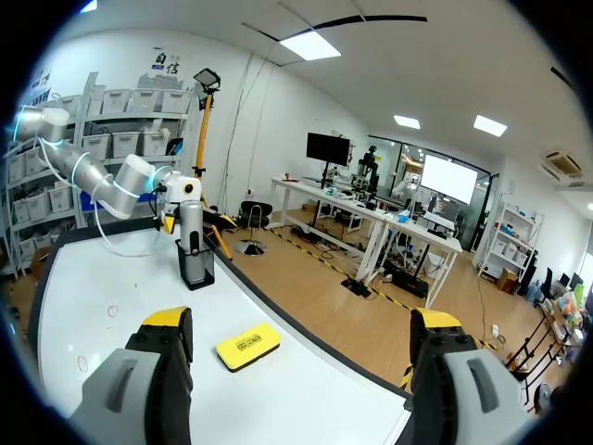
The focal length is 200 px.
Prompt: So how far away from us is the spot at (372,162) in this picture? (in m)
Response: 3.59 m.

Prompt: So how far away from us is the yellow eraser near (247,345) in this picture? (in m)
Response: 0.26 m.

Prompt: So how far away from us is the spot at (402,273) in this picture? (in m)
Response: 2.14 m.

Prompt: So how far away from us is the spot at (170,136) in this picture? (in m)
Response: 1.52 m.

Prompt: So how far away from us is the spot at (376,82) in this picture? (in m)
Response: 2.44 m.

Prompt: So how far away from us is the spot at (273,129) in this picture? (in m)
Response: 2.93 m.

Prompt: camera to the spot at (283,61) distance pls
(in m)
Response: 2.31 m.

